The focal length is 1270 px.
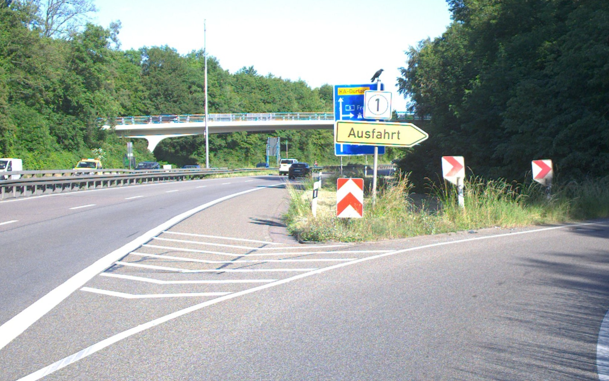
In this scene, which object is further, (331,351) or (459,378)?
(331,351)

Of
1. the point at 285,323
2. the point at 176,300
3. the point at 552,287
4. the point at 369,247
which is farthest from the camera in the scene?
the point at 369,247

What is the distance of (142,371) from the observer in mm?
9401

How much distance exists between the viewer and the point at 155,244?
22847mm

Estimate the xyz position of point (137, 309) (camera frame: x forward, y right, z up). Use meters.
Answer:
(13.07, -1.72, -1.22)

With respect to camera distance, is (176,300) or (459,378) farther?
(176,300)

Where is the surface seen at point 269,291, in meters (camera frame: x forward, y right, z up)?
(15.27, -0.42, -1.21)

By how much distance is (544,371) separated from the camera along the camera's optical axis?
10.1m

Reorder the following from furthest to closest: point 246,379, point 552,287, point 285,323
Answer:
point 552,287 → point 285,323 → point 246,379

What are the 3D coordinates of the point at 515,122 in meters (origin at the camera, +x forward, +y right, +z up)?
(50.15, 8.34, 2.66)

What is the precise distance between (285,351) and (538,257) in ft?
40.2

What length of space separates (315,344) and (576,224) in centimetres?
2064

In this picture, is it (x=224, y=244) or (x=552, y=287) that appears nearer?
(x=552, y=287)

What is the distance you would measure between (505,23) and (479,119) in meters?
13.5

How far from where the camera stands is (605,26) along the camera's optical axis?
48268 millimetres

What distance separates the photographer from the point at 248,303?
13.9 m

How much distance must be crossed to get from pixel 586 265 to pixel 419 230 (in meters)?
5.45

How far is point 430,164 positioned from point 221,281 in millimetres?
54763

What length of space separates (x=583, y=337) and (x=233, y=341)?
11.9 feet

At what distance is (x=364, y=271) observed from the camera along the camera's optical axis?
18144 millimetres

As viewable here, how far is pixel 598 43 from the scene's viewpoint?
157ft

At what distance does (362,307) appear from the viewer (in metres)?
14.0

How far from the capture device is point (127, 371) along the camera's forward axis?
371 inches
